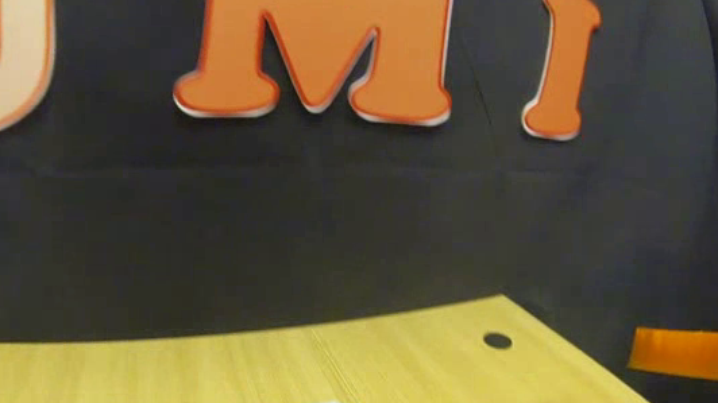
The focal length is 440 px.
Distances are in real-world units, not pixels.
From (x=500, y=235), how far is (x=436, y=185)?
0.433 ft

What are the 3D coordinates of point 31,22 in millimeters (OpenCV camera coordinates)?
(-276, -200, 277)

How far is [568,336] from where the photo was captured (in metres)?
0.719

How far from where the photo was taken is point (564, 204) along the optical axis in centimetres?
58.1

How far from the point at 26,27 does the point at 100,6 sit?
0.241 feet

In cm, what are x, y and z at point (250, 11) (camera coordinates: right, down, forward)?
(-8.9, -20.7, 36.6)

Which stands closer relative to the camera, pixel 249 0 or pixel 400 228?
pixel 249 0

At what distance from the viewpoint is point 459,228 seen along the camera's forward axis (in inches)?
22.29

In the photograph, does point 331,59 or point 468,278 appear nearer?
point 331,59

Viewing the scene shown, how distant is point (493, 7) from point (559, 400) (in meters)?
0.520

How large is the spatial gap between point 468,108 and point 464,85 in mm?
31

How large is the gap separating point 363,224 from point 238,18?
11.88 inches

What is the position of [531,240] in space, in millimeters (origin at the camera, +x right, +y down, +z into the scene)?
(254, 57, 594)

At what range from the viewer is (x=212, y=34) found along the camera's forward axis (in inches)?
14.28

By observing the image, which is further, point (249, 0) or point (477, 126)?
point (477, 126)

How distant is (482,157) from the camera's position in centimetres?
52.0

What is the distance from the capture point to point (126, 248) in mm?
423

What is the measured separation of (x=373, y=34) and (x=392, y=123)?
115 millimetres

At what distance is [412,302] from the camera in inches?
23.94

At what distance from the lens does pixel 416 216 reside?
54.6 centimetres

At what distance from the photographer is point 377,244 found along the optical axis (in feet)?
1.793
